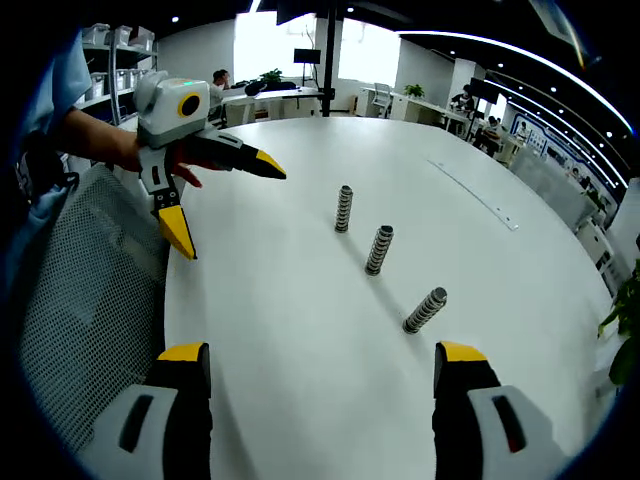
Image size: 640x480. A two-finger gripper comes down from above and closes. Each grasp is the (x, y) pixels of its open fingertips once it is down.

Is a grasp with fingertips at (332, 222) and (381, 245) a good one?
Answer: No

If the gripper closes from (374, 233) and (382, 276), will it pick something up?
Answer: Yes

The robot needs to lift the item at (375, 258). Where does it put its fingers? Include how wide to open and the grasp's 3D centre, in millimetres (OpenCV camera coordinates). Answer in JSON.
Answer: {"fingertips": [[370, 240], [382, 266]], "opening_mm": 35, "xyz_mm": [51, 5, 202]}

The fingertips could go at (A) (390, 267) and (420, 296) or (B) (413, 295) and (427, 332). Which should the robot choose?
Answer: B

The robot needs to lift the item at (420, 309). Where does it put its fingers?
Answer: [[408, 297], [439, 328]]

